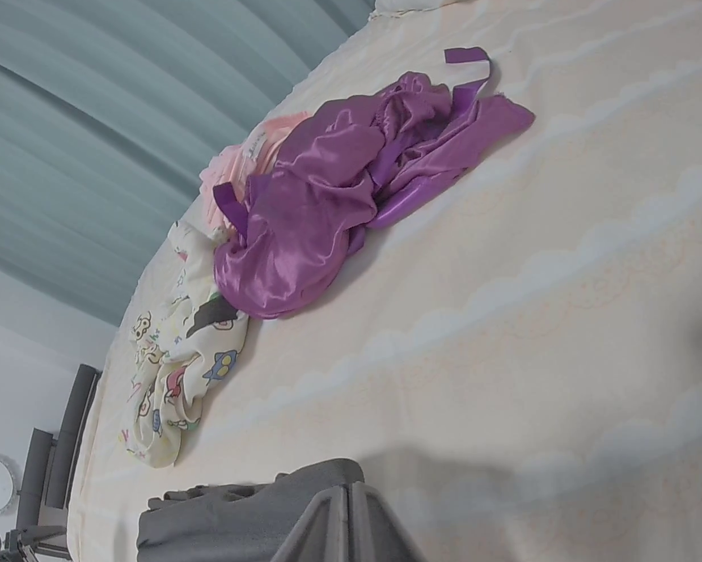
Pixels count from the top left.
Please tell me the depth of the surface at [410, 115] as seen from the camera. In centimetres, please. 19.7 cm
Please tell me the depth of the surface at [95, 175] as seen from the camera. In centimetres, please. 131.2 cm
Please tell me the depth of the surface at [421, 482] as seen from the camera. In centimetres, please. 10.0 cm
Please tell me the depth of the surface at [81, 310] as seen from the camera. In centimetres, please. 203.9 cm
